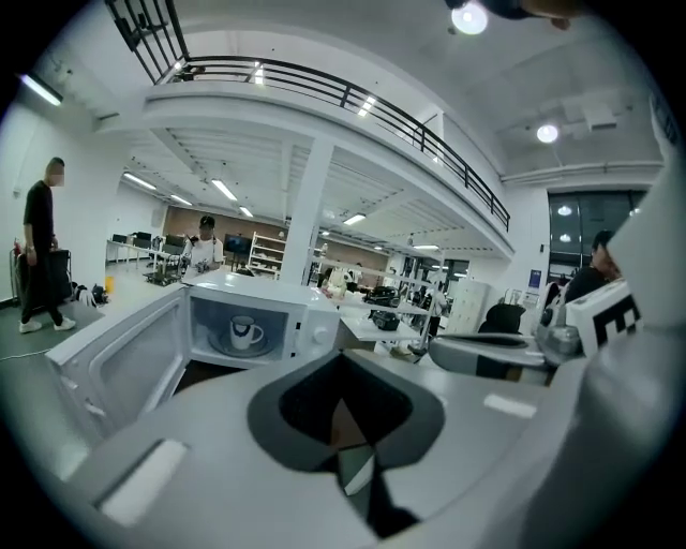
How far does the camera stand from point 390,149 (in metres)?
1.53

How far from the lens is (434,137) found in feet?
6.38

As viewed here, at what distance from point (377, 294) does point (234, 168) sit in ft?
11.25

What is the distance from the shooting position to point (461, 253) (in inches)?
182.37

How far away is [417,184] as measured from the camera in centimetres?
172.4

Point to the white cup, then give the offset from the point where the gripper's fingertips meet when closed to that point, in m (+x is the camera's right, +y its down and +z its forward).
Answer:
(244, 331), offset (-0.287, 0.113, 0.304)

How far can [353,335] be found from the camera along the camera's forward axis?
88.8 centimetres

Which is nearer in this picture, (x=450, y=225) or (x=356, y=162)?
(x=356, y=162)

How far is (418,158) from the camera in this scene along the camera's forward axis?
1.58m

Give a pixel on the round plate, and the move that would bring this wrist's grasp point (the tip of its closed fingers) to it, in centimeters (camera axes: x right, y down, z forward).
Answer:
(221, 345), offset (-37.8, 16.7, 29.9)

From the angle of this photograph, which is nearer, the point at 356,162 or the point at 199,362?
the point at 199,362

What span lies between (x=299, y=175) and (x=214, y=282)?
9.358ft

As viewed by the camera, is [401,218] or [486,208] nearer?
[486,208]

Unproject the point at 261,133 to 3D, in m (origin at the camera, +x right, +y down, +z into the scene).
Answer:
(-0.825, -1.447, 1.249)

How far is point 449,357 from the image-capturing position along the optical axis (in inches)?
4.52

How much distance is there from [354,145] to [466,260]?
5057 mm

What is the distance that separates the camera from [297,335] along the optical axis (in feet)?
1.41

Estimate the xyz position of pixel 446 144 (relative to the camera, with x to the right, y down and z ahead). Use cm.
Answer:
(175.5, -218.1, 199.5)

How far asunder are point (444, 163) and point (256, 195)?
4381 millimetres
